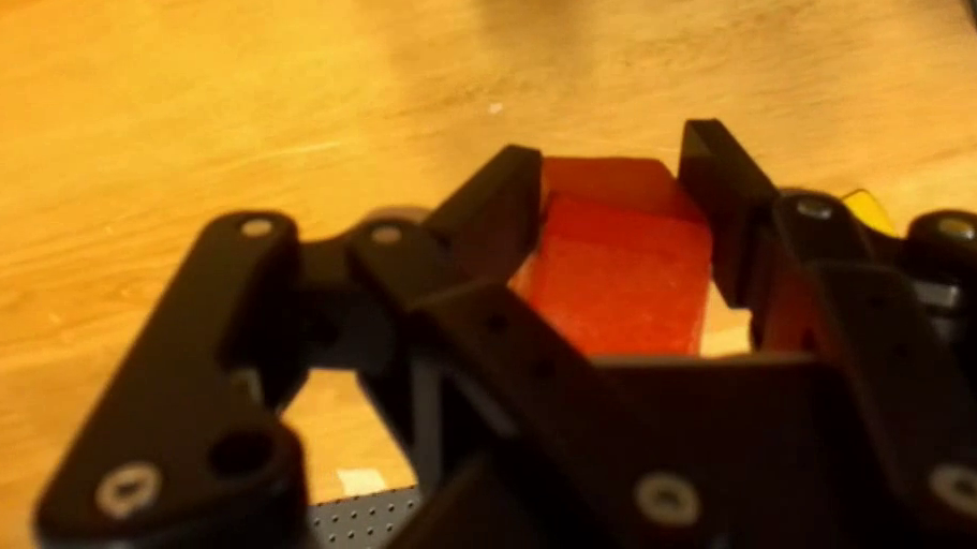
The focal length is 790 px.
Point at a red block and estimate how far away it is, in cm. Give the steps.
Pixel: (626, 282)
Edge pixels: (533, 255), (711, 260)
Size in pixels = √((711 − 533)² + (260 − 255)²) = 178 px
True size ≈ 3.2 cm
Depth = focal length × true size ÷ size in pixels = 790 × 3.2 ÷ 178 = 14.2 cm
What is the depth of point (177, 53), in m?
0.262
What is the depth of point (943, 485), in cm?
6.8
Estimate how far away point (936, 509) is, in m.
0.066
